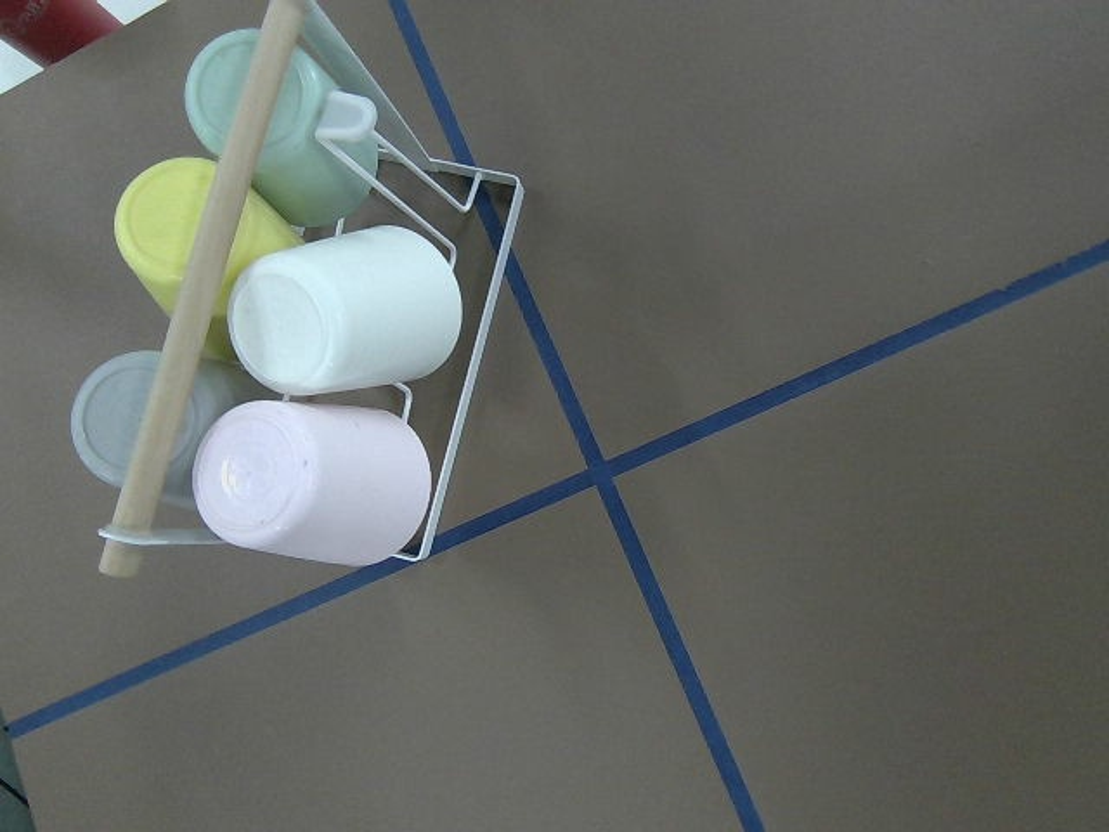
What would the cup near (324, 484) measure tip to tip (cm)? About 10 cm
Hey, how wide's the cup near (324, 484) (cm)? About 6 cm
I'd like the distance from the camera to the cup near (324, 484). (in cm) About 31 cm
